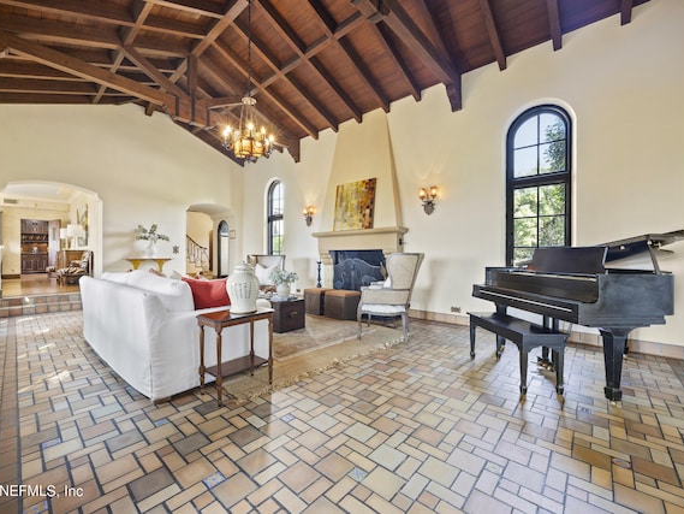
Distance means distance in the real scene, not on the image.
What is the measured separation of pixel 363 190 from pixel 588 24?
3.86 meters

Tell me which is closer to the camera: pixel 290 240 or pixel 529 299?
pixel 529 299

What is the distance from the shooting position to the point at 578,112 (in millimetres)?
4159

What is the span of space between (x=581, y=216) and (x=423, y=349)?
2.71 metres

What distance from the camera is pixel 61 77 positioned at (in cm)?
536

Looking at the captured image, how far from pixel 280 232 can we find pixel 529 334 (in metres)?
6.96

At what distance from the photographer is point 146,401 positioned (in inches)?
94.4

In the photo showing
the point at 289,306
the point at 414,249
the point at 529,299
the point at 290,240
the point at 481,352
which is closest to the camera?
the point at 529,299

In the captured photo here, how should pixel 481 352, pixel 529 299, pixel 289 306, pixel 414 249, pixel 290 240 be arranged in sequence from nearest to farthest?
pixel 529 299, pixel 481 352, pixel 289 306, pixel 414 249, pixel 290 240

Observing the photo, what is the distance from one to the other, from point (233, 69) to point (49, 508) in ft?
23.2

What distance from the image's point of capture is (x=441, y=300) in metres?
5.40

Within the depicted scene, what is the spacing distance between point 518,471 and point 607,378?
55.8 inches

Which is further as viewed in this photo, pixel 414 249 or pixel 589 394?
pixel 414 249

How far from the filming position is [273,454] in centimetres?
177

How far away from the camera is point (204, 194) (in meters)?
8.58

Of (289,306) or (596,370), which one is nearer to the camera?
(596,370)

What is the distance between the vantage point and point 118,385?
2.67 meters

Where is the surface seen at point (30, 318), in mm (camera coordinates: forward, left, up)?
(5342, 5436, -1070)

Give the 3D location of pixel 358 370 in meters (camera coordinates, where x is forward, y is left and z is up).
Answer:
(3.10, -0.16, -1.12)

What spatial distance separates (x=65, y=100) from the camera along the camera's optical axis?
634 centimetres

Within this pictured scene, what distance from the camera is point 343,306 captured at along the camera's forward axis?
5.38m

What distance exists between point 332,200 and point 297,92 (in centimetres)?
224

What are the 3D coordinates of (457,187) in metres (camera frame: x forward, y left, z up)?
(5.21, -1.90, 1.15)
